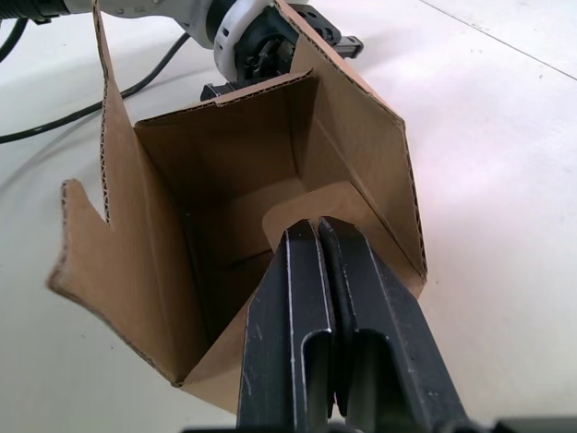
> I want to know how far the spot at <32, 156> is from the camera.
24.1 cm
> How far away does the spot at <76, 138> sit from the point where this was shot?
24.6 cm
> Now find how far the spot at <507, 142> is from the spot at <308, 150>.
11.6 cm
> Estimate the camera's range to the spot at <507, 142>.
19.4 cm
